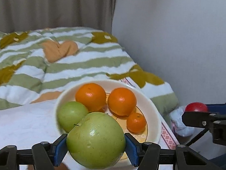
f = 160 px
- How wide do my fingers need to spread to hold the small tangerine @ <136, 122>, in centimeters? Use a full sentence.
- The estimated width of the small tangerine @ <136, 122> is 3.7 centimeters.
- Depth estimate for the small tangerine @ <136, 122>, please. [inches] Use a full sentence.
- The range from the camera to the small tangerine @ <136, 122> is 10.5 inches.
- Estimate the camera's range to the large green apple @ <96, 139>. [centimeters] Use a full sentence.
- The large green apple @ <96, 139> has a depth from the camera of 11.6 centimeters.
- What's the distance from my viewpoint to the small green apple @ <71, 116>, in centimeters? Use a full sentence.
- From where the picture was taken, the small green apple @ <71, 116> is about 24.4 centimeters away.
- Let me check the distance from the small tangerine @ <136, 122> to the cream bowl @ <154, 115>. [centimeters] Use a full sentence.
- Going straight from the small tangerine @ <136, 122> to the cream bowl @ <154, 115> covers 4.9 centimeters.
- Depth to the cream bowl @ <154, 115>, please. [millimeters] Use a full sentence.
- Relative to the camera, the cream bowl @ <154, 115> sits at a depth of 290 millimeters.
